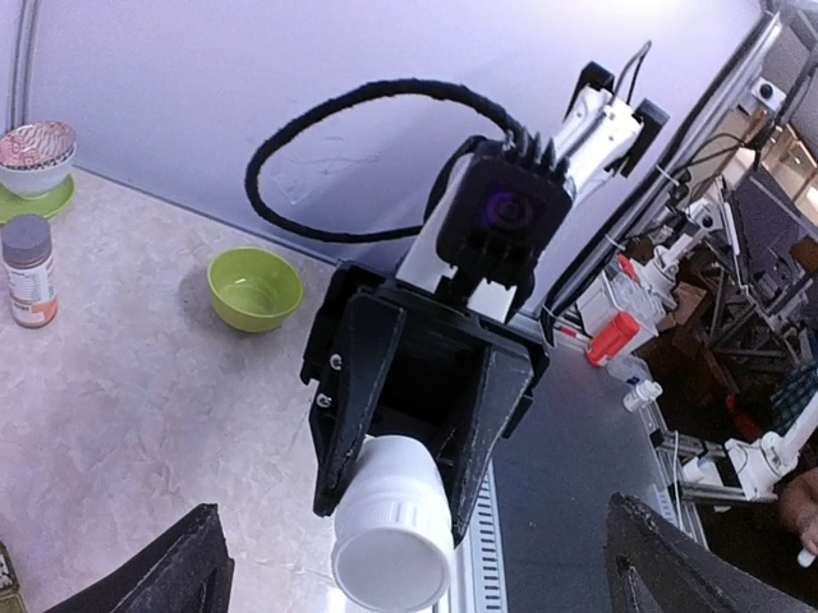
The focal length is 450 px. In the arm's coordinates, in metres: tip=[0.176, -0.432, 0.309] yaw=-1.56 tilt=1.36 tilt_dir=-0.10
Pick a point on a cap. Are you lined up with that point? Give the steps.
Cap: pixel (27, 235)
Going straight down, the gripper lands at: (416, 530)
Offset right in the image ≈ -0.285 m
Offset up in the image ≈ 0.233 m
Image right, in the arm's axes = (cos(yaw), sin(yaw)) = (cos(-1.56), sin(-1.56)) = (0.011, -1.000)
Image up, in the arm's axes = (-sin(yaw), cos(yaw)) = (1.000, 0.011)
Move = offset right * image right + offset up * image up = -0.285 * (0.011, -1.000) + 0.233 * (1.000, 0.011) = (0.230, 0.288) m
Target = tip + move = (0.176, -0.432) + (0.230, 0.288) = (0.406, -0.144) m
Length of the move = sqrt(0.230^2 + 0.288^2) = 0.369 m
Lined up (within 0.02 m)? 0.369 >= 0.02, so no
